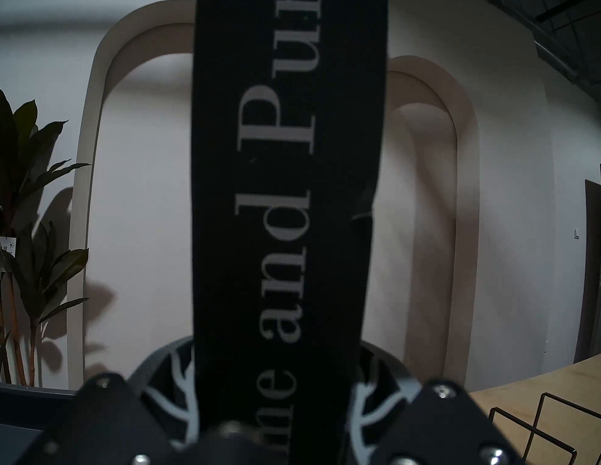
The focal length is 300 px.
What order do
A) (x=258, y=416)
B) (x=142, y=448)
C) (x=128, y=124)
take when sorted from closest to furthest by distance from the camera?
(x=142, y=448)
(x=258, y=416)
(x=128, y=124)

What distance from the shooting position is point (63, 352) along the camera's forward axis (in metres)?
1.030

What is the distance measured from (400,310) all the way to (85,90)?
1965 millimetres

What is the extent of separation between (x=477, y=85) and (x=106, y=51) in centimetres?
210.0

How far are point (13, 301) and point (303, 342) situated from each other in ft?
4.421

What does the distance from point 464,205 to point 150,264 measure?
1.839 metres

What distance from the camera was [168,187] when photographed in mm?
1368

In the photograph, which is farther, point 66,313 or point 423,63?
point 423,63

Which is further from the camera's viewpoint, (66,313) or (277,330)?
(66,313)

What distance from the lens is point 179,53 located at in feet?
4.594

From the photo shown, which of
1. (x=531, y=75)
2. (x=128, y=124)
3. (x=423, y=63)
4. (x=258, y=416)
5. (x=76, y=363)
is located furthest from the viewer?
(x=531, y=75)

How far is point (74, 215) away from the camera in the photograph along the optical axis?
1.090 m

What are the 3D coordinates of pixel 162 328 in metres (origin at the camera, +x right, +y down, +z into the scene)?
(-0.661, 0.462, 1.335)

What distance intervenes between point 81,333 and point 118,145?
35.51 inches

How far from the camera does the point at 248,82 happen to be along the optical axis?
0.172 feet

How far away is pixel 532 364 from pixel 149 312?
251.2 centimetres

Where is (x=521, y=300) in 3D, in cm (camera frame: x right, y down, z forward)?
(146.7, 43.8, 185.1)

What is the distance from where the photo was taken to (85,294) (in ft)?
4.036

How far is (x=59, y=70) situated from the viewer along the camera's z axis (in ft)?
3.438

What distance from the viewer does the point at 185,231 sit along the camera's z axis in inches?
54.55

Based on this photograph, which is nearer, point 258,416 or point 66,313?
point 258,416

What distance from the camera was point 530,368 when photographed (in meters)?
1.889

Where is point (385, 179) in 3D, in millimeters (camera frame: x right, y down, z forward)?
(502, -311, 1765)
